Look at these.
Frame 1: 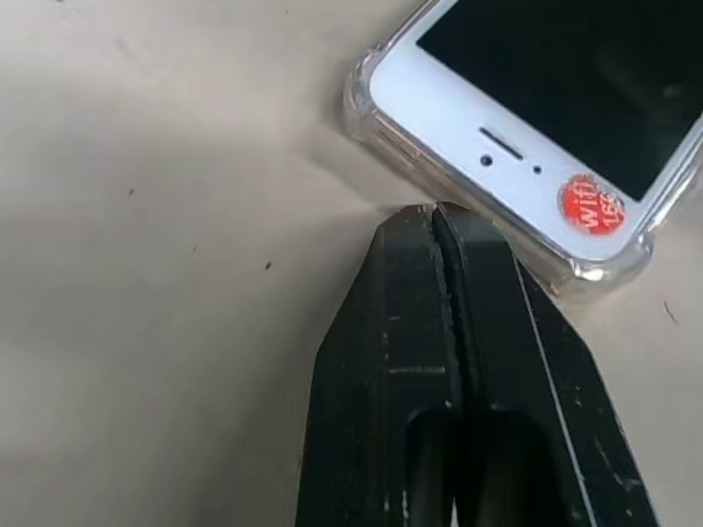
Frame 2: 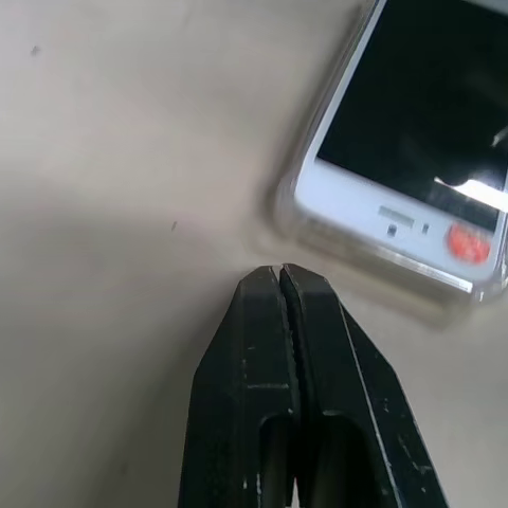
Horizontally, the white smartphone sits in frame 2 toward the right.
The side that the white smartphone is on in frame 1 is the right.
